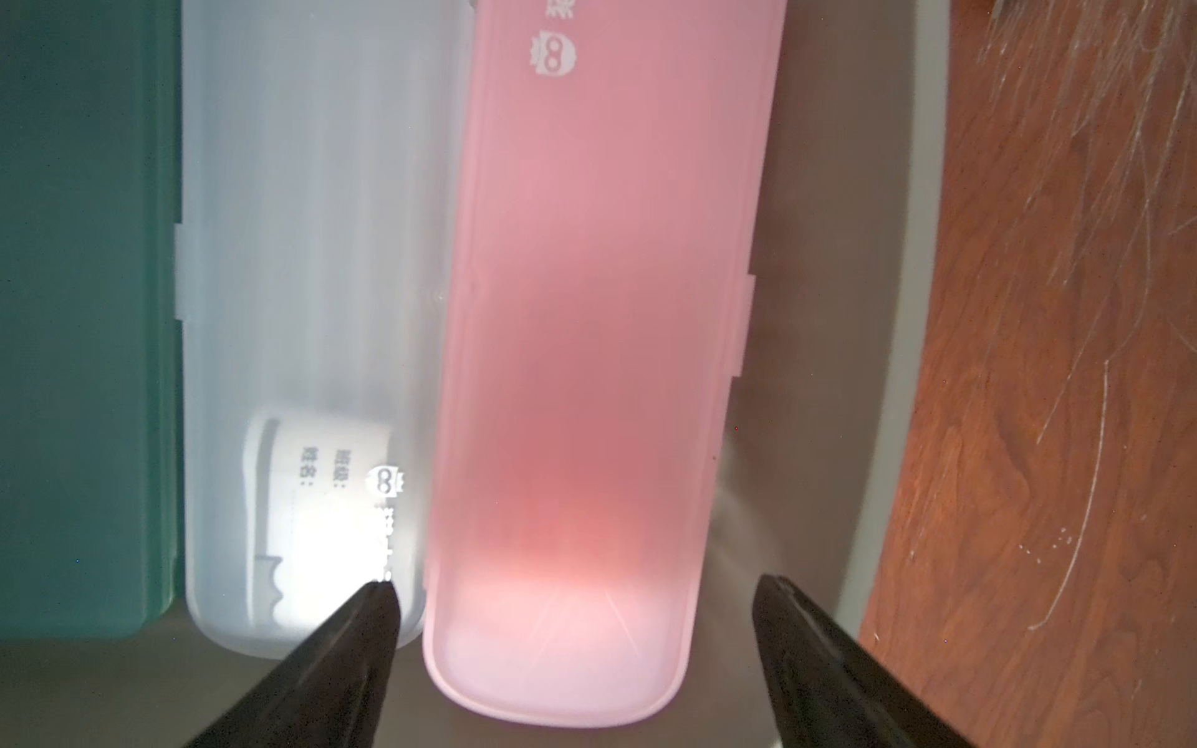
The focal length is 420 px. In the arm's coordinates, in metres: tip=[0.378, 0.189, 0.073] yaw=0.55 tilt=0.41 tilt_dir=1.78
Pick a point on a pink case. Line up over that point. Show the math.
Pink case: at (600, 297)
Going straight down, the gripper lands at: (576, 567)
Gap right in the image ≈ 0.005 m
Gap up in the image ≈ 0.066 m
Image right, in the arm's axes = (cos(yaw), sin(yaw)) = (cos(0.55), sin(0.55)) = (0.853, 0.523)
Image up, in the arm's axes = (-sin(yaw), cos(yaw)) = (-0.523, 0.853)
Move = gap right · image right + gap up · image up = 0.005 · (0.853, 0.523) + 0.066 · (-0.523, 0.853) = (-0.030, 0.059) m
Target = tip + move = (0.378, 0.189) + (-0.030, 0.059) = (0.348, 0.248) m
Length of the move = √((-0.030)² + 0.059²) = 0.066 m
Lined up before moving (within 0.02 m)? 0.066 ≥ 0.02, so no
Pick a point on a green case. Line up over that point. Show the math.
Green case: at (89, 55)
Going straight down, the gripper lands at: (576, 567)
Gap right in the image ≈ -0.123 m
Gap up in the image ≈ 0.122 m
Image right, in the arm's axes = (cos(yaw), sin(yaw)) = (cos(0.55), sin(0.55)) = (0.853, 0.523)
Image up, in the arm's axes = (-sin(yaw), cos(yaw)) = (-0.523, 0.853)
Move = gap right · image right + gap up · image up = -0.123 · (0.853, 0.523) + 0.122 · (-0.523, 0.853) = (-0.169, 0.040) m
Target = tip + move = (0.378, 0.189) + (-0.169, 0.040) = (0.209, 0.229) m
Length of the move = √((-0.169)² + 0.040²) = 0.174 m
Lined up before moving (within 0.02 m)? 0.174 ≥ 0.02, so no
